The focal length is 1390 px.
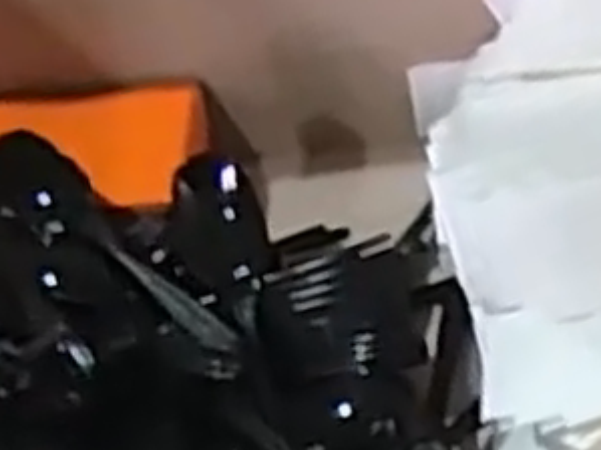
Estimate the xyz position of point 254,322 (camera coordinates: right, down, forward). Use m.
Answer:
(-0.017, 0.038, 0.557)

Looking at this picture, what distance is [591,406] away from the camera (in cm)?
48.0

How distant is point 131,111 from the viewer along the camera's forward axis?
2.136ft

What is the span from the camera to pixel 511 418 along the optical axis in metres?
0.495

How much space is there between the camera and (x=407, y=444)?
0.536 meters

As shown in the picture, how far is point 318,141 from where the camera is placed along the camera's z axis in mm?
700

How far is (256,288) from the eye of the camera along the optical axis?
0.560 metres

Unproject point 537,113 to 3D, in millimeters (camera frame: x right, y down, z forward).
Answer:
(95, -45, 553)

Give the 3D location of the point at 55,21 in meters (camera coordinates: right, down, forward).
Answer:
(-0.112, -0.095, 0.668)

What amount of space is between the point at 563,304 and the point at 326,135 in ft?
0.732

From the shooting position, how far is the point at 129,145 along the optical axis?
0.641 m

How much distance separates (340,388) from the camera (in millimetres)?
554

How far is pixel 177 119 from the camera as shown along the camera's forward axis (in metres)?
0.655
